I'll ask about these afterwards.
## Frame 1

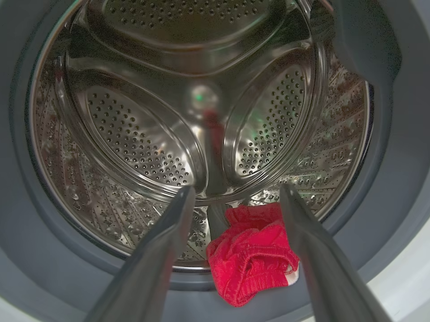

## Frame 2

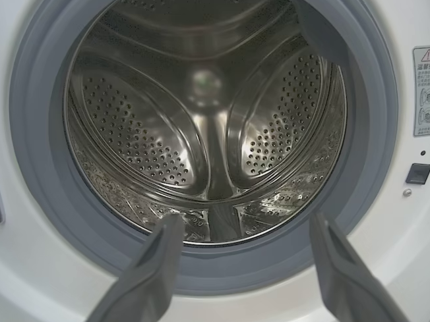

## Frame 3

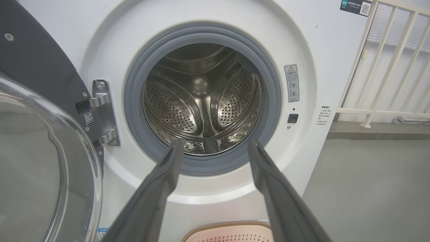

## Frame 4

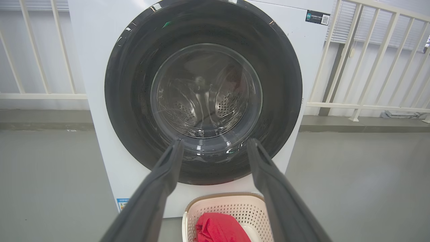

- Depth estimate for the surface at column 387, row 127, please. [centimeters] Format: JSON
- {"value_cm": 152.1}
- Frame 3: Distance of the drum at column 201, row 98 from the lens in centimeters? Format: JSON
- {"value_cm": 75.0}
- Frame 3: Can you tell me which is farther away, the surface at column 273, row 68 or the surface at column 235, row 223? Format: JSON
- {"value": "surface at column 235, row 223"}
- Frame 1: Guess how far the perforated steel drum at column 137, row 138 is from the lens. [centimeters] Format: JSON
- {"value_cm": 50.0}
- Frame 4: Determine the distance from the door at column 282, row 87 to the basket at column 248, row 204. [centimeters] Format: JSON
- {"value_cm": 45.1}
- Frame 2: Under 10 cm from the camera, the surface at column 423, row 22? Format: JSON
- {"value": false}
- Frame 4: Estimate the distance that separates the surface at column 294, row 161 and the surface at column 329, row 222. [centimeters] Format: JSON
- {"value_cm": 45.6}
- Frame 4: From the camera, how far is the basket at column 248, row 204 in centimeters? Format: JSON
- {"value_cm": 62.7}
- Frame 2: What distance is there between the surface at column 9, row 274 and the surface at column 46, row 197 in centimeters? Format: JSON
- {"value_cm": 10.5}
